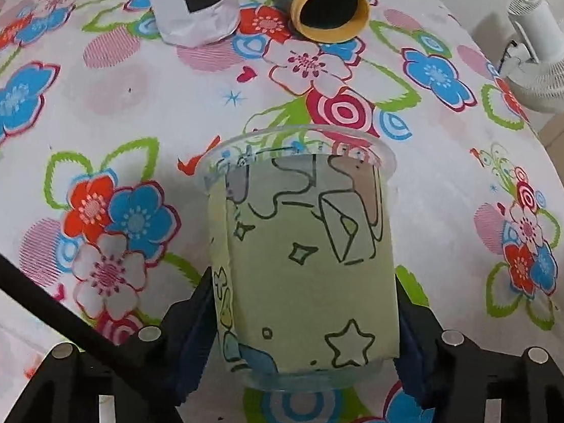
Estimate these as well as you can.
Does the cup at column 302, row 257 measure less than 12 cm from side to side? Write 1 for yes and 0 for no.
1
